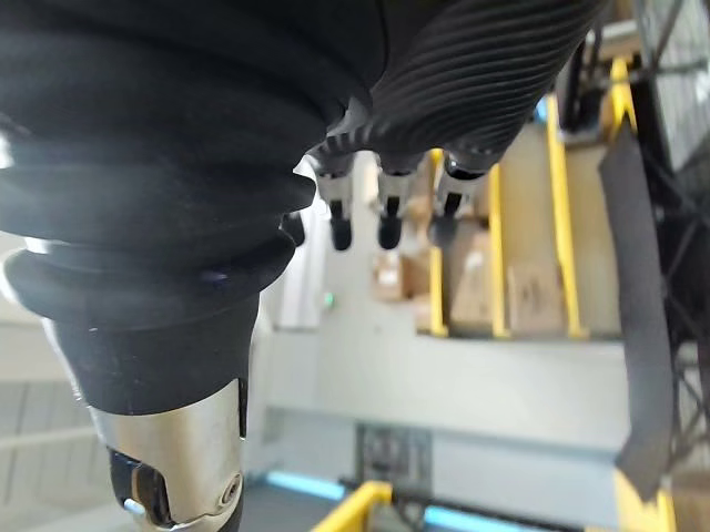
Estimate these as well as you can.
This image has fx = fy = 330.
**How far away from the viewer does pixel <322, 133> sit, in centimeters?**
About 6.0 cm from the camera.

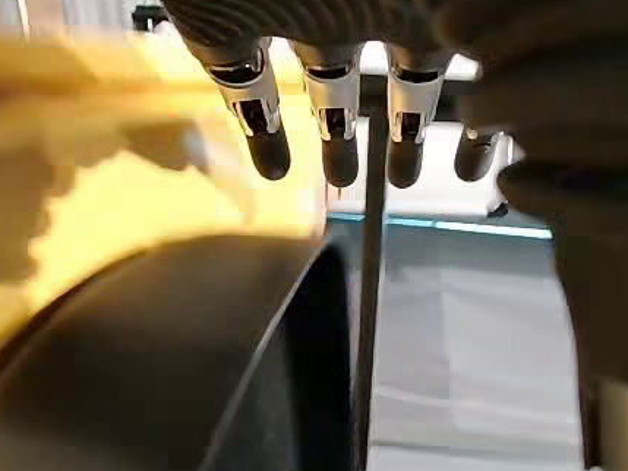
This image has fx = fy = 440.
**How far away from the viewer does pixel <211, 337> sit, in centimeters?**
About 11.1 cm from the camera.

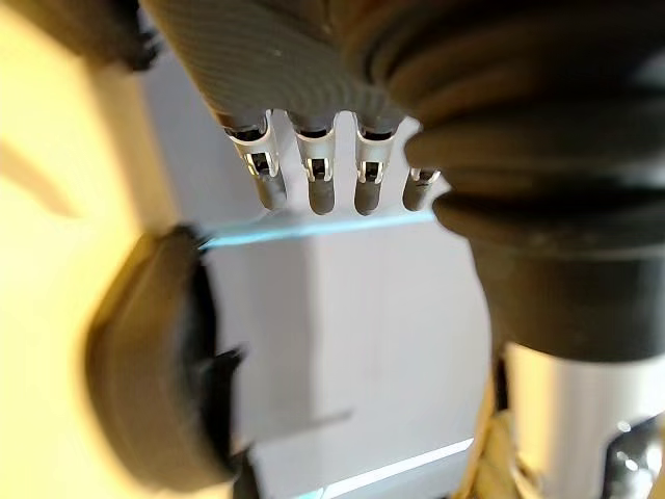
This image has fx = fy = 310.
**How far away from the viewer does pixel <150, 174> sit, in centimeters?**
About 36.2 cm from the camera.

